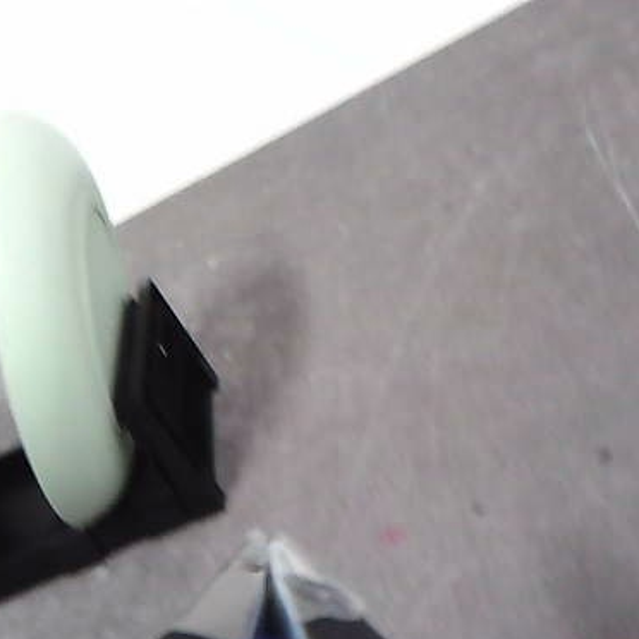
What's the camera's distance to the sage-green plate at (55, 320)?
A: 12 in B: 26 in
A
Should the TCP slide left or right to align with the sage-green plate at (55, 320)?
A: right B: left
B
